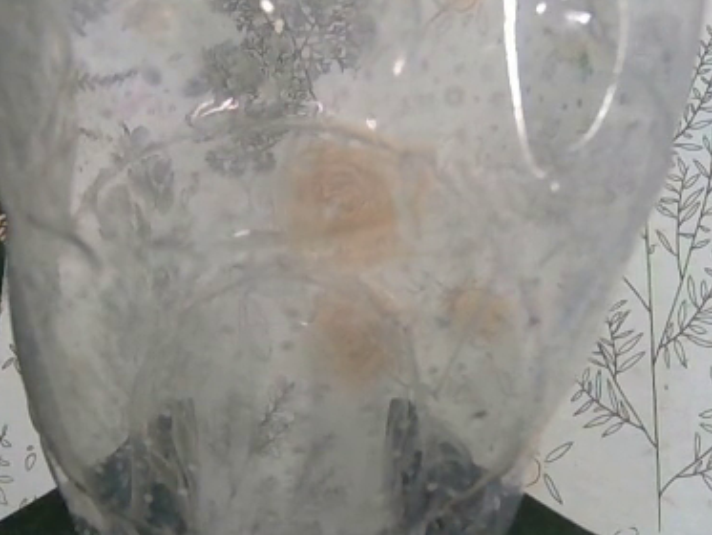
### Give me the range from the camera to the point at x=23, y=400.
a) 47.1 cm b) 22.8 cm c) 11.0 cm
b

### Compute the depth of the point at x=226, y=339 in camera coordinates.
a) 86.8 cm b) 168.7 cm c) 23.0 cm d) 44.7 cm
c

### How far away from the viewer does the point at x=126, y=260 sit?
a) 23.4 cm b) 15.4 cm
a

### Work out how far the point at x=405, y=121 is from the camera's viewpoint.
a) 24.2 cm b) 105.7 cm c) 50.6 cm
a

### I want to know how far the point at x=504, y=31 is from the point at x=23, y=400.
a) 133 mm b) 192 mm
b

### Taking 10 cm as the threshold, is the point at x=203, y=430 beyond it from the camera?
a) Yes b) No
a

